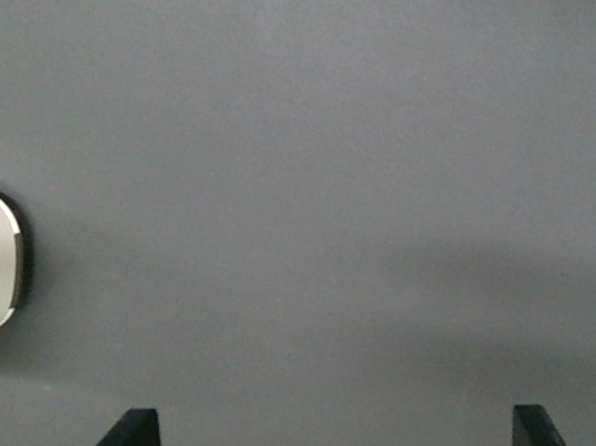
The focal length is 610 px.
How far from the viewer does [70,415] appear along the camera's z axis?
0.59m

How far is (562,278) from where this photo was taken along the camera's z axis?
47.6 centimetres

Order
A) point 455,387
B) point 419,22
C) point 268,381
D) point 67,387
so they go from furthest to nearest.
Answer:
1. point 67,387
2. point 268,381
3. point 455,387
4. point 419,22

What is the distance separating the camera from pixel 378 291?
510 mm

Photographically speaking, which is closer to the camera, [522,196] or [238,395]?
[522,196]

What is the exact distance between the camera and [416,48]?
18.30 inches

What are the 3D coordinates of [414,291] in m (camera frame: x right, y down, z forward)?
(0.099, 0.058, 0.504)

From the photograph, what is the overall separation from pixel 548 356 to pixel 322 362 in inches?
7.68

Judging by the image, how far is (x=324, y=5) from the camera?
0.47 metres

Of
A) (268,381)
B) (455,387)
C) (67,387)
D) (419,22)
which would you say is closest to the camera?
(419,22)

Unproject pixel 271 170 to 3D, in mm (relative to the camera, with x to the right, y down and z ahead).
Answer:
(-21, -44, 508)

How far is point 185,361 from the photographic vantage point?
0.56 meters

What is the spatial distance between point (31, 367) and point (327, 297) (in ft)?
0.94

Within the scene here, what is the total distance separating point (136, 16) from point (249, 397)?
0.34 metres

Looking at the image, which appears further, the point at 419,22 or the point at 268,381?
the point at 268,381

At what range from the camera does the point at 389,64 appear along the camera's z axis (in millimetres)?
471

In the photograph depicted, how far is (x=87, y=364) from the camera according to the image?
0.58m

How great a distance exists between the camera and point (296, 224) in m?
0.51

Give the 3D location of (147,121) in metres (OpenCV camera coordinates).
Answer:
(-0.124, -0.084, 0.522)

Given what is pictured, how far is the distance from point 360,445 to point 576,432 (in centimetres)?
19.2

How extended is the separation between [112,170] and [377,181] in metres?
0.23

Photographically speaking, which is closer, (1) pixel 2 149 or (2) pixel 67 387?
(1) pixel 2 149

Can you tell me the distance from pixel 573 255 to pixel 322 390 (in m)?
0.25
